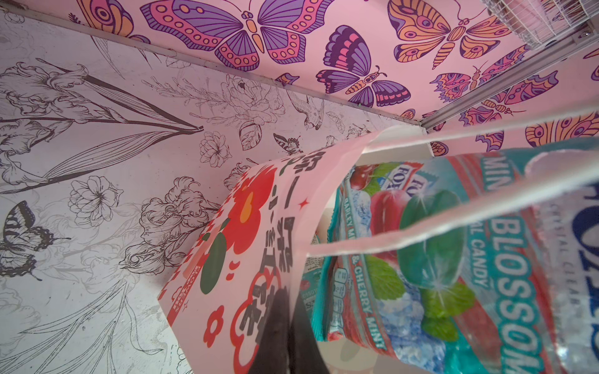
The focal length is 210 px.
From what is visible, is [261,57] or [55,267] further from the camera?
[261,57]

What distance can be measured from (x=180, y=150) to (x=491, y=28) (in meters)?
0.709

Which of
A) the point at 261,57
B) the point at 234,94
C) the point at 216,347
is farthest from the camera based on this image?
the point at 261,57

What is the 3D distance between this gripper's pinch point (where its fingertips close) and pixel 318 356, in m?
0.036

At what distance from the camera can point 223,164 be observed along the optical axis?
0.377 metres

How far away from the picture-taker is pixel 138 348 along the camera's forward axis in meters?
0.259

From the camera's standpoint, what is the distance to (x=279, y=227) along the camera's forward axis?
0.114 meters

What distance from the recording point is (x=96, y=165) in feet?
0.957

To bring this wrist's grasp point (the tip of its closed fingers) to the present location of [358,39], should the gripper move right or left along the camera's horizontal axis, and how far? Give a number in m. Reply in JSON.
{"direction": "right", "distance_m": 0.154}

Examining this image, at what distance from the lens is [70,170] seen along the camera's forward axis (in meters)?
0.277

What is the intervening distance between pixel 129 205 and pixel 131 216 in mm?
16

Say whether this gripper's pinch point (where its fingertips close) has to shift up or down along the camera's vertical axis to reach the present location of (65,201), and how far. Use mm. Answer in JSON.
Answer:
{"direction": "up", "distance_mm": 29}

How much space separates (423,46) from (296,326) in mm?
635

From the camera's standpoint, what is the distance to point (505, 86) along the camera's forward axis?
0.625 m

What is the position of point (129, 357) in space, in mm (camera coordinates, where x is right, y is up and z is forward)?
(-190, -197, 252)

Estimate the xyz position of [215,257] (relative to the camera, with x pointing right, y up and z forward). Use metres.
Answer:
(-0.060, -0.058, 0.174)

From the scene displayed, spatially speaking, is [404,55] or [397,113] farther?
[397,113]

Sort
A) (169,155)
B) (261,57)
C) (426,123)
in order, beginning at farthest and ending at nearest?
(426,123)
(261,57)
(169,155)

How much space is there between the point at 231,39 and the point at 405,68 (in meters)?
0.440

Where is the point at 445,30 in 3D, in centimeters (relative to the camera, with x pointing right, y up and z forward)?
(35.2, 31.5, 46.4)

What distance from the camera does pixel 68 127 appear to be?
290 mm

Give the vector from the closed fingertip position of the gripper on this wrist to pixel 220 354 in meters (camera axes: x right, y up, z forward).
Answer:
(-0.034, -0.034, 0.016)

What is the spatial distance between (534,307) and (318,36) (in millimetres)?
488

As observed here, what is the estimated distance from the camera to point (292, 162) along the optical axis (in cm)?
15.2

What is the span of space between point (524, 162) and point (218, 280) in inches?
6.73

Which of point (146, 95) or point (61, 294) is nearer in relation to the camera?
point (61, 294)

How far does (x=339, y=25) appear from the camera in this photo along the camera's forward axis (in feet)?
1.377
